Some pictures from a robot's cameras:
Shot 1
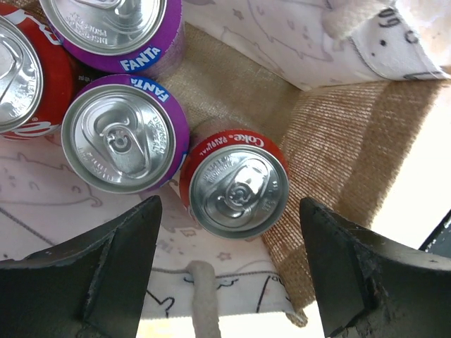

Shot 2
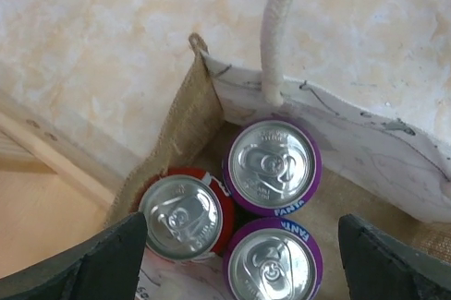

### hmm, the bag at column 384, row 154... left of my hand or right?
right

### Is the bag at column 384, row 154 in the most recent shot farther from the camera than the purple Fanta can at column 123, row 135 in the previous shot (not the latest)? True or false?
true

